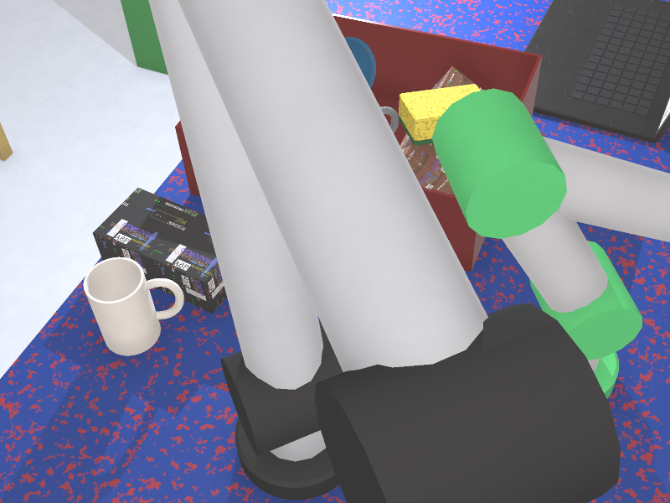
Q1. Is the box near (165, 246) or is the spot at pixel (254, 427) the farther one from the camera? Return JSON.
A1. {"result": "box near (165, 246)"}

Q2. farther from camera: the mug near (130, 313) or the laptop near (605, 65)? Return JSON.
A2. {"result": "laptop"}

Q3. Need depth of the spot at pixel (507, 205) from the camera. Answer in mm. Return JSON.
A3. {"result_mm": 686}

